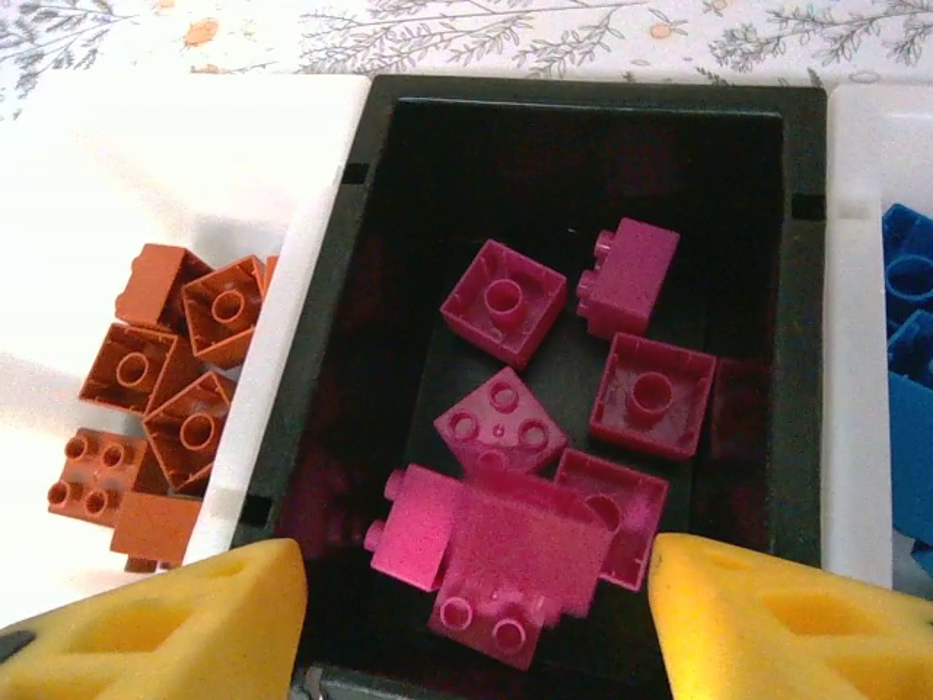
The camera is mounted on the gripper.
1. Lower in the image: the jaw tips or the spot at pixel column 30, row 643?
the spot at pixel column 30, row 643
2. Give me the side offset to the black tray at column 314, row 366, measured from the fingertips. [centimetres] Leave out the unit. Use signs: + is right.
-4
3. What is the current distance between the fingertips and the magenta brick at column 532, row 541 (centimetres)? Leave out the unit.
7
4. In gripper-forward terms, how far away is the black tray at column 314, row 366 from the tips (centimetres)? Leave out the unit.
5
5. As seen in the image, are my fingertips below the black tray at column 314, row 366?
yes
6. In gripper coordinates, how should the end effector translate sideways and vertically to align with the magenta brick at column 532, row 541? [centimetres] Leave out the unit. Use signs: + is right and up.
(2, -4)
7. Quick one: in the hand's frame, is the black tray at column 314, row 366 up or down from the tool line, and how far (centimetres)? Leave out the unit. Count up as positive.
1
